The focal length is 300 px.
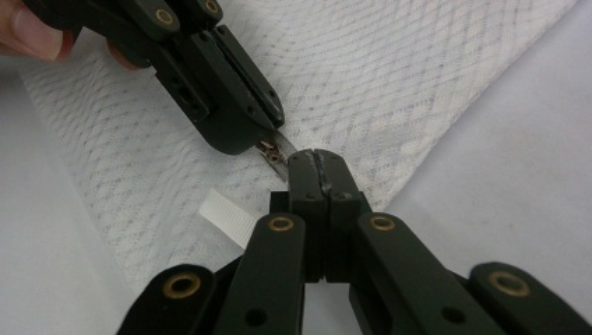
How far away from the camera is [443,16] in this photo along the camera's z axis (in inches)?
5.52

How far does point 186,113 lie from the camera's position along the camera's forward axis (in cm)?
10.0

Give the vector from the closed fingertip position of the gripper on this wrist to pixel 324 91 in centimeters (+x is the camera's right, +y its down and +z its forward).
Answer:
(0.4, -4.0, 2.0)

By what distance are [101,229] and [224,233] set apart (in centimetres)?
6.2

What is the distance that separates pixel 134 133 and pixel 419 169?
12.4cm

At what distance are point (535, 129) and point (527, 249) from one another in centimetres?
4.6

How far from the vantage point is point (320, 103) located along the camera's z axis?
0.130 m

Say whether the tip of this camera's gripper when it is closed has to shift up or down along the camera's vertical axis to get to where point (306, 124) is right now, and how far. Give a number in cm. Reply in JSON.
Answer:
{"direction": "up", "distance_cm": 2.4}

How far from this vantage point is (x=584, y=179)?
0.328 ft

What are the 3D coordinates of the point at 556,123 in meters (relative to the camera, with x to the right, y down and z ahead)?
(0.095, -0.016, 0.110)

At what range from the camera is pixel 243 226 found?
9.2 centimetres

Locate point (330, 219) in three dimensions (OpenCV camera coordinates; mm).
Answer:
(9, 13, 75)

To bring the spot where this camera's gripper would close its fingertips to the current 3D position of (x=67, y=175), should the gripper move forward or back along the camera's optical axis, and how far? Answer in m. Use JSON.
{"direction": "forward", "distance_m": 0.025}

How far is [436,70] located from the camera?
0.128 metres

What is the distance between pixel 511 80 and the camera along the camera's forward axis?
12.1cm

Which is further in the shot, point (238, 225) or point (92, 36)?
point (92, 36)

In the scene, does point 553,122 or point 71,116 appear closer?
point 553,122

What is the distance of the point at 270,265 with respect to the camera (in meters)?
0.057

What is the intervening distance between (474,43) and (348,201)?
106 millimetres

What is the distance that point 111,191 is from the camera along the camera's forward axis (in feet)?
0.419

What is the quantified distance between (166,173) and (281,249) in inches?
3.30

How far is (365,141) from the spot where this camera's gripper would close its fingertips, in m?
0.025

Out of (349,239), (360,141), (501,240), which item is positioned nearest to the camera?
(349,239)

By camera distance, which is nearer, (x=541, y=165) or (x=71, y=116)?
(x=541, y=165)

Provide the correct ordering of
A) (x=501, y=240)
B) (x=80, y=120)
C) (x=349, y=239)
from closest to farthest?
(x=349, y=239) < (x=501, y=240) < (x=80, y=120)

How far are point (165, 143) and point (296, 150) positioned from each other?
0.212 ft

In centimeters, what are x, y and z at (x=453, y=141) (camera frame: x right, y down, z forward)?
(5.9, -1.0, 11.3)
